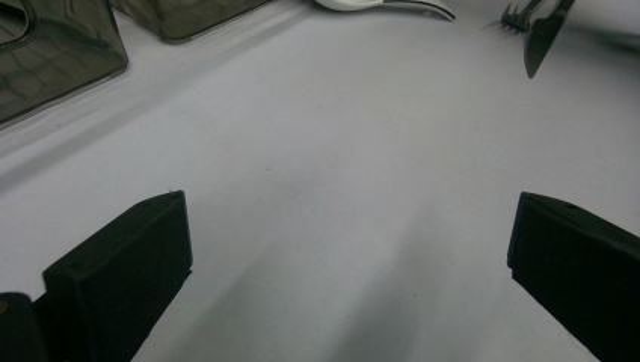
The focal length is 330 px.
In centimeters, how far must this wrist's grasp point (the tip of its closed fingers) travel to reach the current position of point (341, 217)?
3.0

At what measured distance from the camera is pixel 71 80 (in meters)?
0.15

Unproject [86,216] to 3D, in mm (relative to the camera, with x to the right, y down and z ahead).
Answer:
(-90, 14, 125)

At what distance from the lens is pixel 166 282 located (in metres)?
0.07

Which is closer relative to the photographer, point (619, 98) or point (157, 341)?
point (157, 341)

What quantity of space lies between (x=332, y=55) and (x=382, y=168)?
93mm

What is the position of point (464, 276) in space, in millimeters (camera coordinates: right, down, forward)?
(60, 40, 135)

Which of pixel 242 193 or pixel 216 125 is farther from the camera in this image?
pixel 216 125

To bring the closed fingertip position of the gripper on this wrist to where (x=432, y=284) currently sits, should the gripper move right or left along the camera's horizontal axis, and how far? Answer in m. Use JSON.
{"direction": "right", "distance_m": 0.035}

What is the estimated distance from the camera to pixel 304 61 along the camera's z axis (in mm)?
204

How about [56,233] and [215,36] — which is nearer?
[56,233]

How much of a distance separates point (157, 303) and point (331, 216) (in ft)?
0.28

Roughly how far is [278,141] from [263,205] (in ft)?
0.12

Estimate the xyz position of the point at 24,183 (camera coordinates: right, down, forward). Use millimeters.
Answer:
(-117, 1, 129)

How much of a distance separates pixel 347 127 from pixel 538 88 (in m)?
0.15

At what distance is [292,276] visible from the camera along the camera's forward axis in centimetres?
12.4

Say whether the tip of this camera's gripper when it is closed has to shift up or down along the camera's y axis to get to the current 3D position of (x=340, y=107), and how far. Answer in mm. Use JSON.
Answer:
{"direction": "up", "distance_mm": 48}

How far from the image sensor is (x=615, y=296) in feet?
0.20

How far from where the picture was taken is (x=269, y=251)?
0.13m

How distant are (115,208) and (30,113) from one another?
68 millimetres

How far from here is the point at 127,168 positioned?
141 mm

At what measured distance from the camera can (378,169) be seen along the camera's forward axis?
0.531 feet

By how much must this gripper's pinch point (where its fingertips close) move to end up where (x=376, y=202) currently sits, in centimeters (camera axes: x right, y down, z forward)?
(1.6, 0.3, 3.7)

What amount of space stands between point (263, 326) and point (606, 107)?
0.27 metres

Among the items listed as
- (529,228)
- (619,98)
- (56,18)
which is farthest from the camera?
(619,98)

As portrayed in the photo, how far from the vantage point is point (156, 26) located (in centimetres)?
18.7

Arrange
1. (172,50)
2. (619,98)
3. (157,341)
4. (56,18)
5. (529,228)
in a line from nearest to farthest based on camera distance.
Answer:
(529,228) → (157,341) → (56,18) → (172,50) → (619,98)
